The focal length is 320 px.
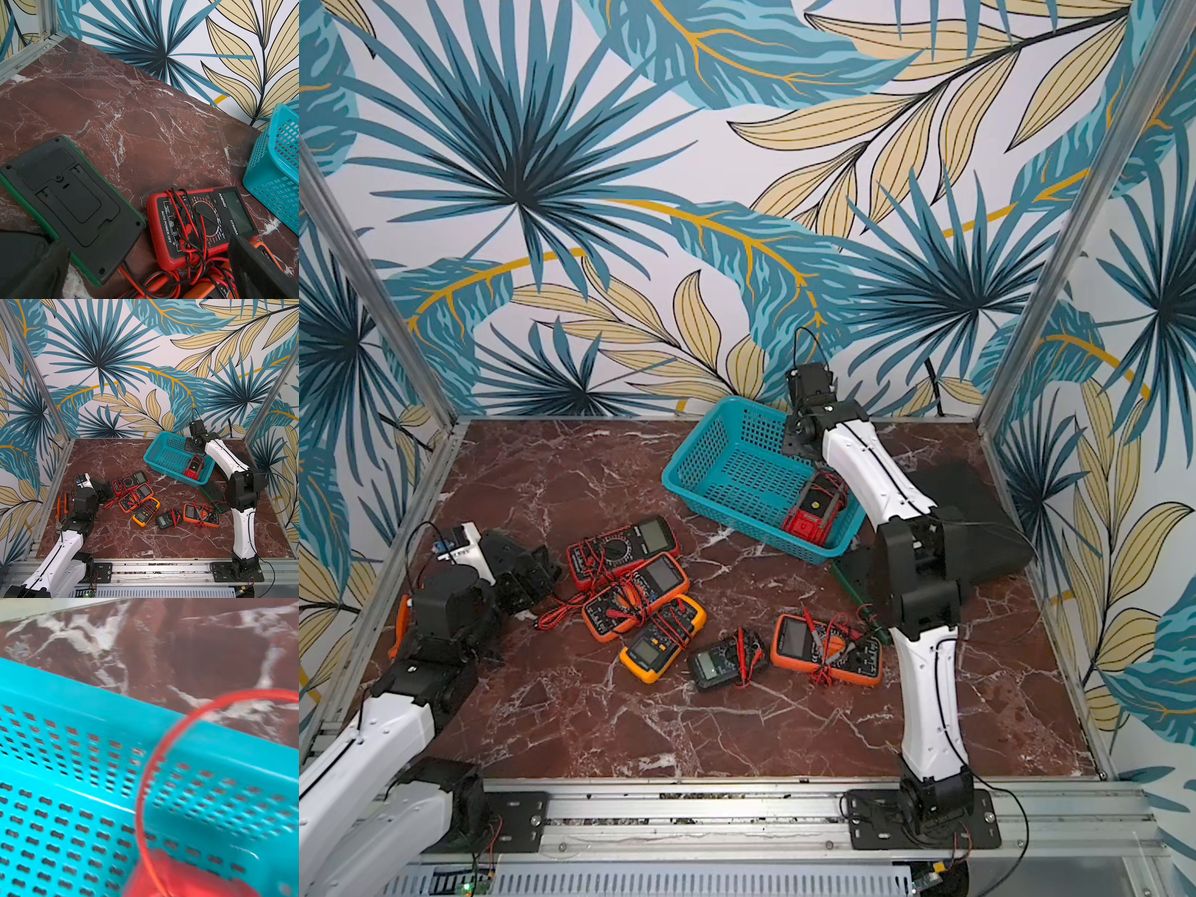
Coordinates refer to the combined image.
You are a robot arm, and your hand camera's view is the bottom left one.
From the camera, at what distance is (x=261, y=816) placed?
17.8 centimetres

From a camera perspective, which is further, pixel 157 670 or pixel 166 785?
pixel 157 670

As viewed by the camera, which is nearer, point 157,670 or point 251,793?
point 251,793

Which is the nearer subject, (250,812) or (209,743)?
(209,743)

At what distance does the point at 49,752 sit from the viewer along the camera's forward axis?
0.179m

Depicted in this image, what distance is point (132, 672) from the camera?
0.250 metres

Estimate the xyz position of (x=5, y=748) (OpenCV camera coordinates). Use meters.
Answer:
(-0.093, 0.001, 0.197)

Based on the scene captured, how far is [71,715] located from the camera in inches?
5.23

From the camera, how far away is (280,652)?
264 mm

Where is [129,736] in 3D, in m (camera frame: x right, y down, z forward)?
(-0.009, -0.004, 0.137)

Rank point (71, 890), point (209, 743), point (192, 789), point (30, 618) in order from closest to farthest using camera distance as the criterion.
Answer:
1. point (209, 743)
2. point (192, 789)
3. point (71, 890)
4. point (30, 618)

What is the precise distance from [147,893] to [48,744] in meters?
0.087

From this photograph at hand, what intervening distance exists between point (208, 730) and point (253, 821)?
0.075m

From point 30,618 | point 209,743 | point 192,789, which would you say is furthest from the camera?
point 30,618

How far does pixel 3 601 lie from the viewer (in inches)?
10.68

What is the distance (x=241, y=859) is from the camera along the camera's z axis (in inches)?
8.86

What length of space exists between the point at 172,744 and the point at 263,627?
176 millimetres

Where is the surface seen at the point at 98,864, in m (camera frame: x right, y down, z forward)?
(-0.036, 0.075, 0.220)

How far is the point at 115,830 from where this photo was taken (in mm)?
222

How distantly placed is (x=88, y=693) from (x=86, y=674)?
0.119 meters

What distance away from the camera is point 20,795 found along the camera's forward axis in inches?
8.64

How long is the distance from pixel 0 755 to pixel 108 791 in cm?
7.7

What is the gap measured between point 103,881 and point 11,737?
4.25 inches
